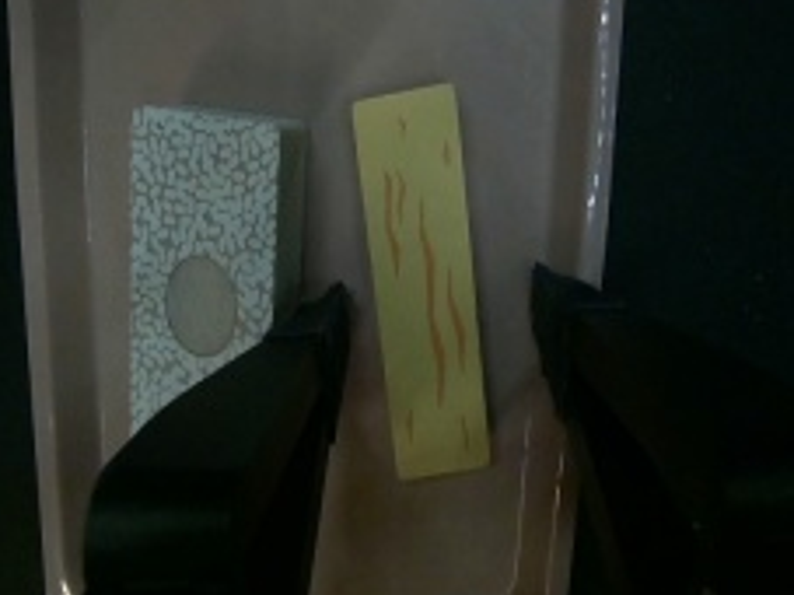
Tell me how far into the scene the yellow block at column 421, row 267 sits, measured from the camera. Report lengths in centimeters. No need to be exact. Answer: 14 centimeters.
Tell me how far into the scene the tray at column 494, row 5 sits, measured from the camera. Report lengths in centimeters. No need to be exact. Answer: 14 centimeters.
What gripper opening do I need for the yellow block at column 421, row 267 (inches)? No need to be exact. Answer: 1 inch.
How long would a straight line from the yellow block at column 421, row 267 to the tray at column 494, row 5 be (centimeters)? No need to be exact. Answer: 5 centimeters.
